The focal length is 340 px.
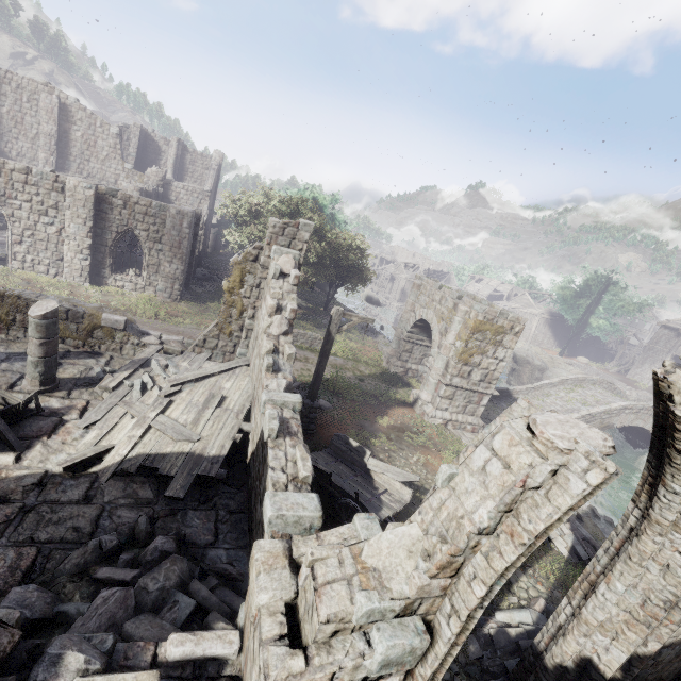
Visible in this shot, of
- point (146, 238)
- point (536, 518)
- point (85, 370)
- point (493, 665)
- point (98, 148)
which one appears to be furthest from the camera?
point (98, 148)

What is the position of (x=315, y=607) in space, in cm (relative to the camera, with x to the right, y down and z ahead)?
(-22, 235, 301)

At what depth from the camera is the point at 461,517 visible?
120 inches

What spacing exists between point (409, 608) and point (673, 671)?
635 cm

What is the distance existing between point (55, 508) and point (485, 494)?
7071 mm

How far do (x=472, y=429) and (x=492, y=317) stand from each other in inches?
225

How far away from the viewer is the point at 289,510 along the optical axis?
4941 millimetres

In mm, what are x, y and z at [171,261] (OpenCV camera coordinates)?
(-10525, -4947, 21250)

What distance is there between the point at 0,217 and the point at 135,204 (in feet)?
54.0

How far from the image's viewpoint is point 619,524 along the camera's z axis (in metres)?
4.81

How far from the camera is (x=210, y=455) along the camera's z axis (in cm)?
751

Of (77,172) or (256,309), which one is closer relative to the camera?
(256,309)

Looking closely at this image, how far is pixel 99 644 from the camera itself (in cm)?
329

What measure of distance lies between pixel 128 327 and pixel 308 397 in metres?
6.36

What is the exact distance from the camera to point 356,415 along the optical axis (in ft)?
48.4

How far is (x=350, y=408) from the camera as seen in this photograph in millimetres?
15305

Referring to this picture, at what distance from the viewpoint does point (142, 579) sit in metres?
4.63

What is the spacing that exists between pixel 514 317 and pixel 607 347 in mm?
54294

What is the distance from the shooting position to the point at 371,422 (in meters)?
14.5

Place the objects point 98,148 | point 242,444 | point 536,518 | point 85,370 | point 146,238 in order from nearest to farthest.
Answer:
1. point 536,518
2. point 242,444
3. point 85,370
4. point 146,238
5. point 98,148

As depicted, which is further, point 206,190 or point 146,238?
point 206,190

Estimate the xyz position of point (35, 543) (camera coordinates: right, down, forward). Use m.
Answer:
(-4.77, 3.17, 5.33)
